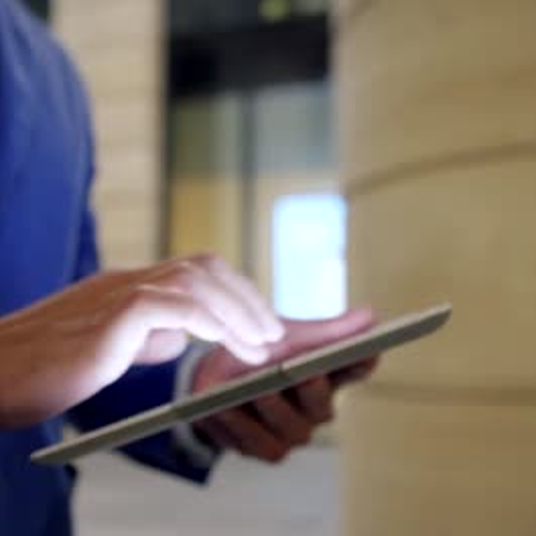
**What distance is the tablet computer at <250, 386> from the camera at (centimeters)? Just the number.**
61.2

